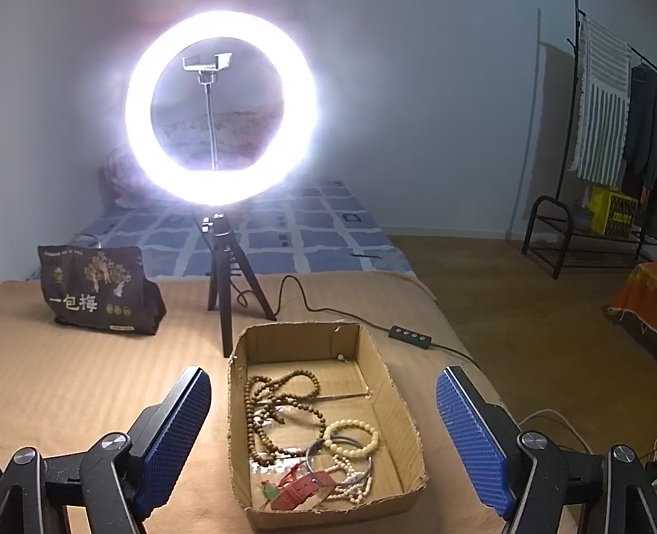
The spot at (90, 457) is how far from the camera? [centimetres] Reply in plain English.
The camera is separated from the spot at (90, 457) by 5.9 cm.
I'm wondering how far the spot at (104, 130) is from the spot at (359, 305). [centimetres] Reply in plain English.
Between the spot at (359, 305) and the spot at (104, 130), the distance is 117.8 cm.
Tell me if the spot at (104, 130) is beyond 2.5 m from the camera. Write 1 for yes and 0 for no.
0
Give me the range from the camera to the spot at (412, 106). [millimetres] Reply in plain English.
The spot at (412, 106) sits 1631 mm from the camera.
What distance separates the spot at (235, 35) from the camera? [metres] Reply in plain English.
From where the picture was taken, the spot at (235, 35) is about 0.342 m away.
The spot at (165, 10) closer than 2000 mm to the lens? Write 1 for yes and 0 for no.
1
